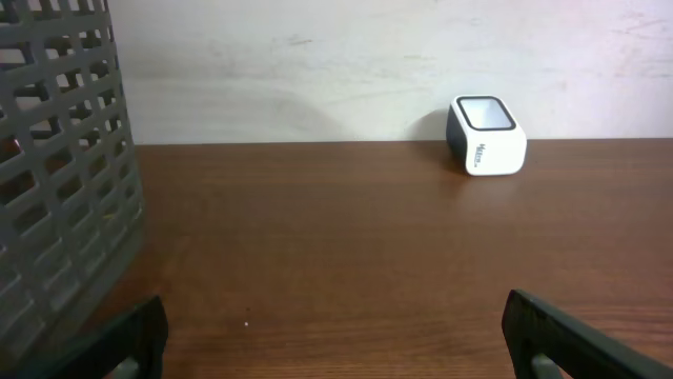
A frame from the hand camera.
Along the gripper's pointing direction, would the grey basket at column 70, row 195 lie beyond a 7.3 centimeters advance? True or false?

True

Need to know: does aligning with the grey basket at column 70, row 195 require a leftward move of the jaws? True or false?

True

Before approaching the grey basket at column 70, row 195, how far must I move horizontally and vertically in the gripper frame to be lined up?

Left 20.1 centimeters / down 4.3 centimeters

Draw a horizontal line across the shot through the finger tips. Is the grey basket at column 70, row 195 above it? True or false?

True

